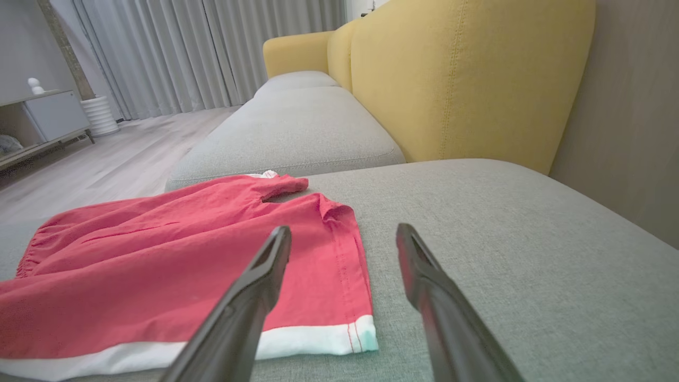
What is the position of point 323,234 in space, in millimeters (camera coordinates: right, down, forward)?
(-15, 20, 240)

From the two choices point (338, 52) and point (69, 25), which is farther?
point (69, 25)

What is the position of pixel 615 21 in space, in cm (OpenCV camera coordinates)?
(49.7, -34.4, 43.4)

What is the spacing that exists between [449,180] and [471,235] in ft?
0.42

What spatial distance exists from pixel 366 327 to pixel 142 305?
16.1 cm

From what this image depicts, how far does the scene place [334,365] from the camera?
0.514 feet

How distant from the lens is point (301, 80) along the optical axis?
177.4 cm

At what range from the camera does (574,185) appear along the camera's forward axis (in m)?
0.56

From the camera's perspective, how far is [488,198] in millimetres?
304

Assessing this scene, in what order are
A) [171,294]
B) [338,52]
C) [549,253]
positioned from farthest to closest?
[338,52] > [549,253] > [171,294]

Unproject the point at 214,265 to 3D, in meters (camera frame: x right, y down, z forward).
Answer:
(-0.100, 0.043, 0.208)

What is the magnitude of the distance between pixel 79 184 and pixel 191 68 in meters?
2.19

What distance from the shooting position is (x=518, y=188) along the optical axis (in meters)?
0.33

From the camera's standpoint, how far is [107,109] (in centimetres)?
258.2

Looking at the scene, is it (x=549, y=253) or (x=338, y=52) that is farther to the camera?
(x=338, y=52)

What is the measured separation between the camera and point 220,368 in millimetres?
58

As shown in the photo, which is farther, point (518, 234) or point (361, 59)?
point (361, 59)

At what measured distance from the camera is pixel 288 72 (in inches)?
98.33

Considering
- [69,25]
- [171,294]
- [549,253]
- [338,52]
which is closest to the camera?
[171,294]

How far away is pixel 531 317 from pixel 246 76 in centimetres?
368.4

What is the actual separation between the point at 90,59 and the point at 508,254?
13.919ft

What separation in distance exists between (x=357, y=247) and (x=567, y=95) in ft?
1.90

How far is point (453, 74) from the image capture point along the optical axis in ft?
1.58
